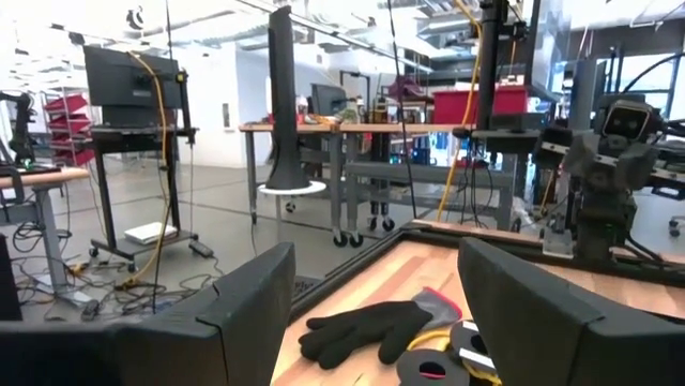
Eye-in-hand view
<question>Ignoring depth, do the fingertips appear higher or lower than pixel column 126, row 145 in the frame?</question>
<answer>lower</answer>
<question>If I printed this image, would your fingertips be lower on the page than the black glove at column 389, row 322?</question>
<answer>no</answer>
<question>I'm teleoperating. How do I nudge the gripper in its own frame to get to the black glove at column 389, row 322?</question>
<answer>right by 45 mm, down by 246 mm, forward by 264 mm</answer>
